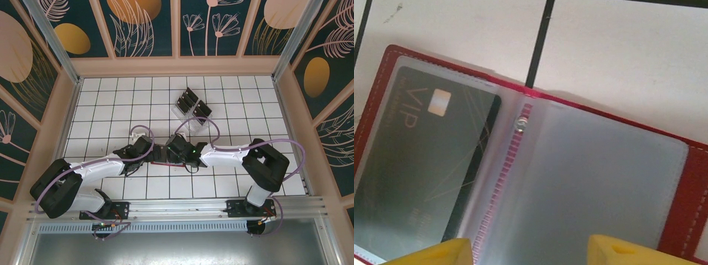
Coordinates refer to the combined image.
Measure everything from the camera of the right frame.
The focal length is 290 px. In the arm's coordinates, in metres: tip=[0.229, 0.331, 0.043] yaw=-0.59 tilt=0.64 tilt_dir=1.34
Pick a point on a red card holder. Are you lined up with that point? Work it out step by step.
Red card holder: pixel (707, 179)
Spot straight below the gripper: (545, 237)
Offset right in the image ≈ 0.061 m
Offset up in the image ≈ 0.022 m
Image right, in the arm's axes = (cos(yaw), sin(yaw)) = (cos(-0.59), sin(-0.59)) = (0.831, -0.556)
Image up, in the arm's axes = (-sin(yaw), cos(yaw)) = (0.556, 0.831)
Move = offset right · image right + offset up · image up = 0.061 · (0.831, -0.556) + 0.022 · (0.556, 0.831) = (0.063, -0.016) m
New position = tip + move = (0.229, 0.331) + (0.063, -0.016) = (0.292, 0.315) m
Length of the move = √(0.063² + (-0.016)²) = 0.065 m
Lined up (within 0.02 m)? 0.065 ≥ 0.02, so no
